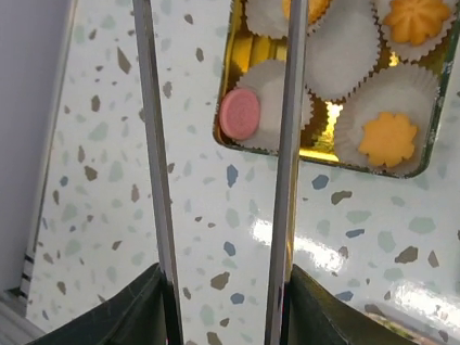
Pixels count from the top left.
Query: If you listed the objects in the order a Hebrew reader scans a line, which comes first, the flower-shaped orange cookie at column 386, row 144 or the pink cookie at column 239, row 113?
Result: the flower-shaped orange cookie
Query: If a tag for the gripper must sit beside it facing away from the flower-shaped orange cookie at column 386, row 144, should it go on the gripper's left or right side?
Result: left
